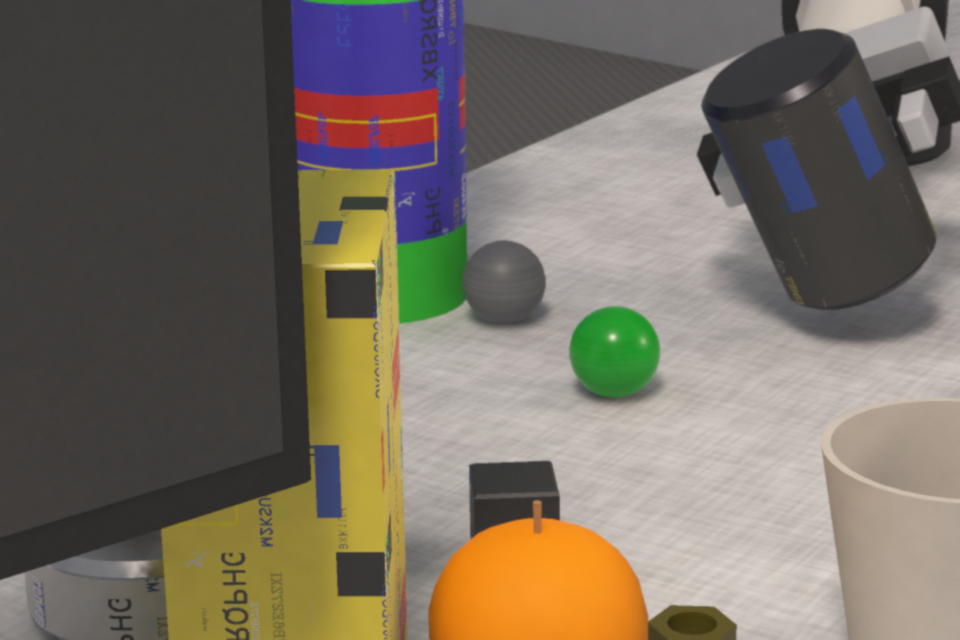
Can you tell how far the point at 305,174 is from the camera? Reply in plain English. That's 69.5 cm.
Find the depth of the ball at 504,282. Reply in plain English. I'd estimate 104.0 cm.
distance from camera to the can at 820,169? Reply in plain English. The camera is 97.5 cm from the can at 820,169.
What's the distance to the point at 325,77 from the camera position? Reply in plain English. Maybe 102.8 cm.
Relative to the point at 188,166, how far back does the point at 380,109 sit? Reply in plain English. I'd say 47.7 cm.
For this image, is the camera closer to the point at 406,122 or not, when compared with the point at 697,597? No.
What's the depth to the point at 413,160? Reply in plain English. Around 104.2 cm.
